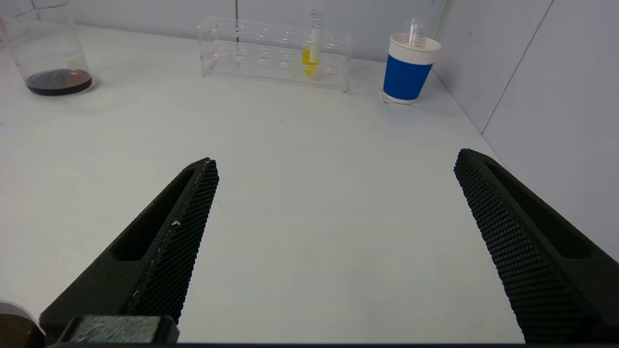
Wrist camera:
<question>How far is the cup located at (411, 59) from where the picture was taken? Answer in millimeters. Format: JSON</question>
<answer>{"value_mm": 456}</answer>
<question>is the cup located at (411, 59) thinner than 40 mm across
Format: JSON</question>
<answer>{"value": false}</answer>
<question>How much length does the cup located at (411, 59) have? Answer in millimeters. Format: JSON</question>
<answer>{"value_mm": 90}</answer>
